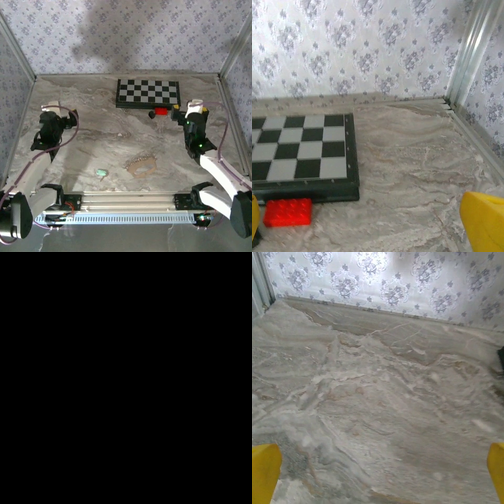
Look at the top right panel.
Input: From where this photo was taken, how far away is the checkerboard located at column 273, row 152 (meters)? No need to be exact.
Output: 0.35 m
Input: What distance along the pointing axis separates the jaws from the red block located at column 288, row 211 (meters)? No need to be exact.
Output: 0.14 m
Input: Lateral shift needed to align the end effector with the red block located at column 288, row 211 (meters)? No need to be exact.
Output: 0.10 m left
